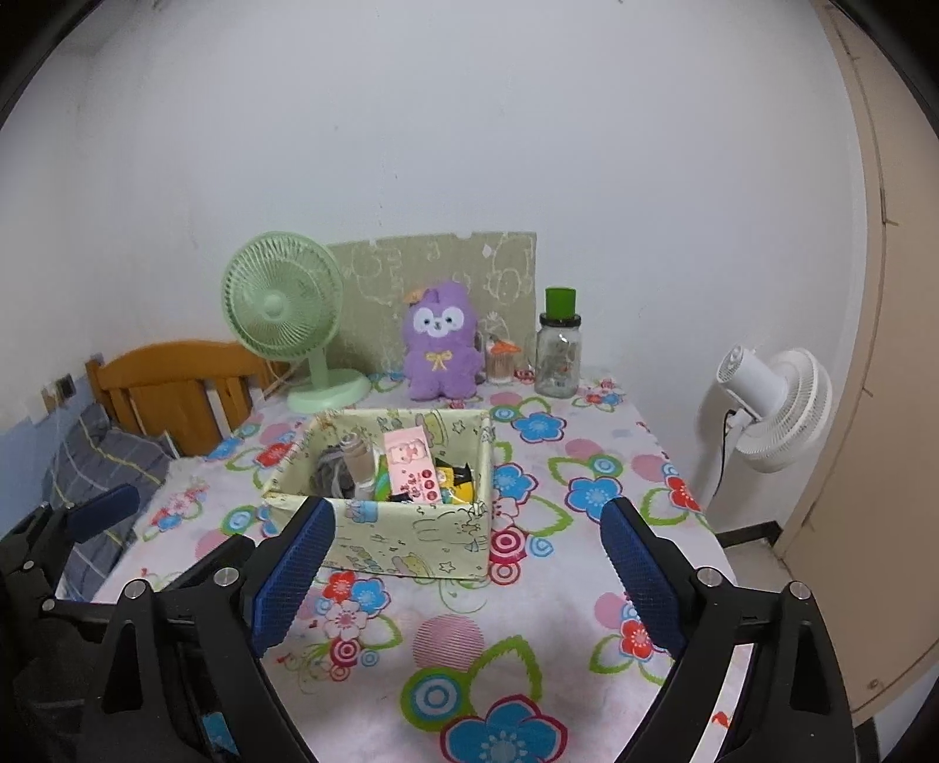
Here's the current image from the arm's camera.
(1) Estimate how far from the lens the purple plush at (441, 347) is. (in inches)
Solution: 24.5
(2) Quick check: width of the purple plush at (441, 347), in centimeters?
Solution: 12.8
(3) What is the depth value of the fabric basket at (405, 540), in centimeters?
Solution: 27.7
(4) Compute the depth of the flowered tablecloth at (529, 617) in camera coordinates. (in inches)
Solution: 10.4
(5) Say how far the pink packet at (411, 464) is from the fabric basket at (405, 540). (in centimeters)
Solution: 6.9
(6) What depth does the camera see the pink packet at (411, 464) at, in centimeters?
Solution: 31.5
